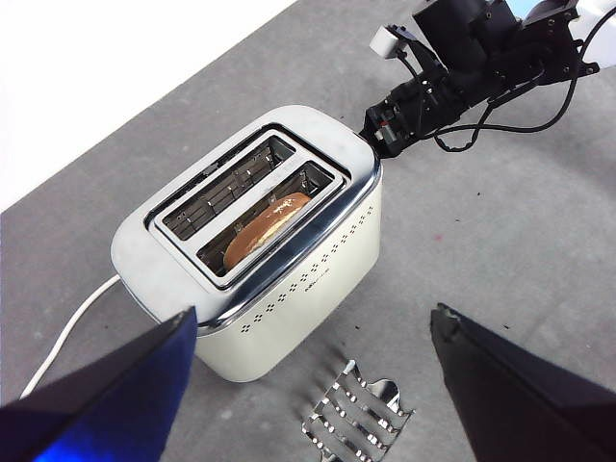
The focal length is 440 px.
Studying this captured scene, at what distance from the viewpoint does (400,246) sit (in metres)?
0.565

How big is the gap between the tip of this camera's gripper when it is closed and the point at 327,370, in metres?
0.381

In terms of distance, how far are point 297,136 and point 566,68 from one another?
265mm

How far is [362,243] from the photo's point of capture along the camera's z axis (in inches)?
17.90

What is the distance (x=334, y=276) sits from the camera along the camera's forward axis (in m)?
0.444

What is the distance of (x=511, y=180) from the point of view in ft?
1.971

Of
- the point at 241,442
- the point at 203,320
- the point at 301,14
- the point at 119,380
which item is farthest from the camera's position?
the point at 301,14

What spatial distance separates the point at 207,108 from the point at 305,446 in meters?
0.546

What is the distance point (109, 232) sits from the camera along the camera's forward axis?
63.1 cm

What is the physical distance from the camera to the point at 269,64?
31.02 inches

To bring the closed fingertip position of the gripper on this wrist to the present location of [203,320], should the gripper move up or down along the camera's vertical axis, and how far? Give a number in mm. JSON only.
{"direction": "down", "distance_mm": 43}

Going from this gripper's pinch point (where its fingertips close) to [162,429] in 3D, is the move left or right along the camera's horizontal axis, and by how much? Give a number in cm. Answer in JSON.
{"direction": "left", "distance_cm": 3.7}

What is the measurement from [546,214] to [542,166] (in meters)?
0.080

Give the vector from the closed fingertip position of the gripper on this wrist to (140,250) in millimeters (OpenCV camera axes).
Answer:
(-154, -10, 254)

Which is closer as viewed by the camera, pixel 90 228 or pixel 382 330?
pixel 382 330

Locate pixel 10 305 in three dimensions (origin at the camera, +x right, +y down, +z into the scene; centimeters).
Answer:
(-40.8, 9.9, 58.7)

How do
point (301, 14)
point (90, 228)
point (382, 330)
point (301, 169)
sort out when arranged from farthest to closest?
1. point (301, 14)
2. point (90, 228)
3. point (382, 330)
4. point (301, 169)

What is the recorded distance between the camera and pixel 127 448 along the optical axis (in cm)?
9.1

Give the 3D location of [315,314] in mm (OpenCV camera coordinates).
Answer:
(0, 88, 464)

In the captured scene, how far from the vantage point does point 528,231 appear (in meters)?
0.556

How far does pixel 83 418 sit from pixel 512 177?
2.038 feet

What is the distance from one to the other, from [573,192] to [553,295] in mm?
160

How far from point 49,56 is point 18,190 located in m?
0.212

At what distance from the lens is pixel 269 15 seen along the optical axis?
33.37 inches

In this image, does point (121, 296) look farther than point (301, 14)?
No

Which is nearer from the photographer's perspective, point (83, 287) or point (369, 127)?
point (369, 127)

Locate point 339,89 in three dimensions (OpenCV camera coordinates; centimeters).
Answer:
(4.0, -23.7, 73.1)
